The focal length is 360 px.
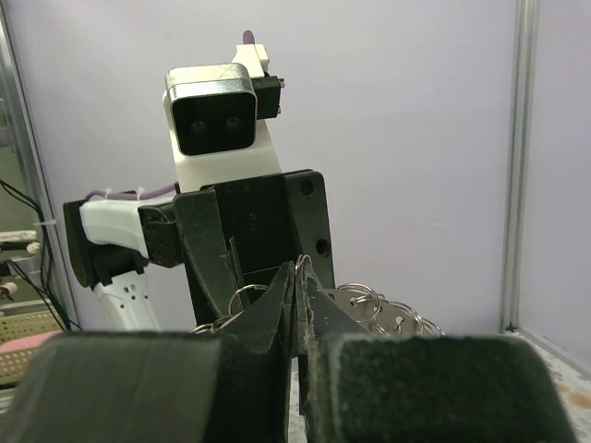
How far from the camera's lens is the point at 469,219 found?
858 millimetres

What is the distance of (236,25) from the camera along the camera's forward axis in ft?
2.255

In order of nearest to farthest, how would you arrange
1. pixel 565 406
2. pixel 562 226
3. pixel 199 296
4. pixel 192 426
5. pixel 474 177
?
pixel 192 426 < pixel 199 296 < pixel 565 406 < pixel 562 226 < pixel 474 177

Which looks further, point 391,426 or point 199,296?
point 199,296

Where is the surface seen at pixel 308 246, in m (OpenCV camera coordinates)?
(0.005, 0.011, 0.187)

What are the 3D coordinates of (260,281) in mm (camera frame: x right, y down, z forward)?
(-21, 31, 201)

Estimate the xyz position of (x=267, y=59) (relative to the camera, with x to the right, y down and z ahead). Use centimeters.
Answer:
(-1.8, -9.3, 20.1)

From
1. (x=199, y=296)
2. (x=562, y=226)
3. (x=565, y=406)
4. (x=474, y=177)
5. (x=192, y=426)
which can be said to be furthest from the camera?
(x=474, y=177)

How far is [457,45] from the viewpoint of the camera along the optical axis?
2.503 feet

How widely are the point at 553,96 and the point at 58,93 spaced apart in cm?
96.9

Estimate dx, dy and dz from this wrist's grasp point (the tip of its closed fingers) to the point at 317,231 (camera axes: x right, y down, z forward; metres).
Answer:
(0.010, -0.016, 0.040)

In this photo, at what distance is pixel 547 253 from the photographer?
2.611 feet

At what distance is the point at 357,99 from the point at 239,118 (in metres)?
0.626

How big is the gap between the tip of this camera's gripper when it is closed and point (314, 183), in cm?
6.0

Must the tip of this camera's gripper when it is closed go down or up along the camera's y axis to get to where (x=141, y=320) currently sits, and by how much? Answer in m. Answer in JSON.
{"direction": "down", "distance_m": 0.113}

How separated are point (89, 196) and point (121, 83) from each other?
0.979ft

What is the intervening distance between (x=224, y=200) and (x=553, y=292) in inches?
34.16

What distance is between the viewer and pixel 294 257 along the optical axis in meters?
0.206

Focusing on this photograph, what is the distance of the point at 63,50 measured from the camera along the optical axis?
64.8cm

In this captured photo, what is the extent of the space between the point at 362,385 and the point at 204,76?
17.5cm

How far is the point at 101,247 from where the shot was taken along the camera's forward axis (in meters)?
0.486

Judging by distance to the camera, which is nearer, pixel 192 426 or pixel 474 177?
pixel 192 426

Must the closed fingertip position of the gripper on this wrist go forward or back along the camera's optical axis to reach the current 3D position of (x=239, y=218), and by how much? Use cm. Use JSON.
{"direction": "forward", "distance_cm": 4.5}

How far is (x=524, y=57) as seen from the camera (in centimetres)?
76.9

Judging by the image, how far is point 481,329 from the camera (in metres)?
0.933

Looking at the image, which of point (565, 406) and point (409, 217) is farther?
point (409, 217)

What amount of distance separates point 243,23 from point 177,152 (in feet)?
1.982
